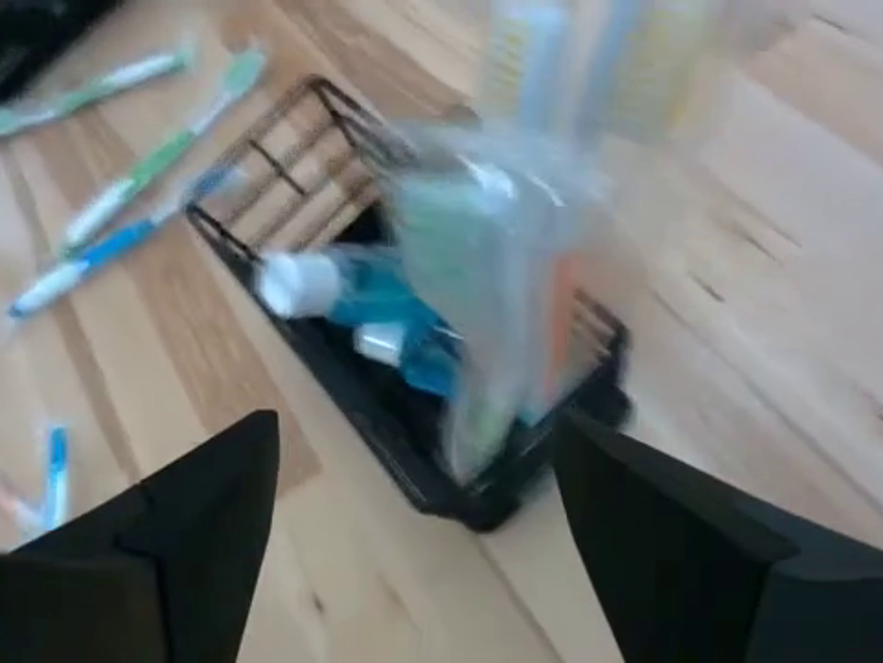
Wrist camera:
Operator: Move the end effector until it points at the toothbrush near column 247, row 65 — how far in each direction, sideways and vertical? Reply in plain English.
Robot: 0.085 metres to the left and 0.083 metres up in the gripper frame.
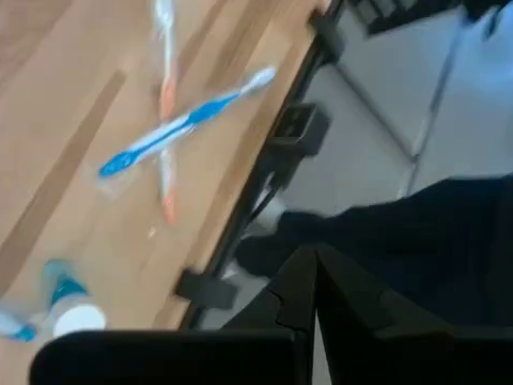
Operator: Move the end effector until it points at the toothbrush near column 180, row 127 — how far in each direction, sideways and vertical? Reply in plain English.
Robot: 0.093 metres to the left and 0.013 metres up in the gripper frame.
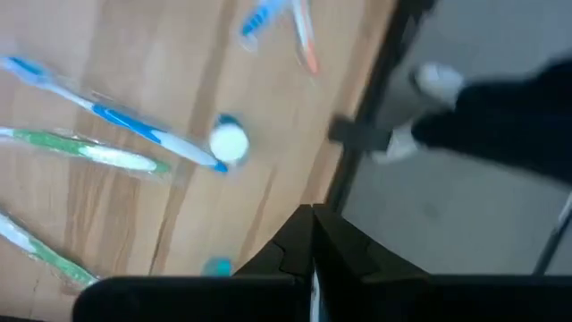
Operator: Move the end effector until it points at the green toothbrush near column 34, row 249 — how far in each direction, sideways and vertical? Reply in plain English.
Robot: 0.230 metres to the left and 0.099 metres down in the gripper frame.
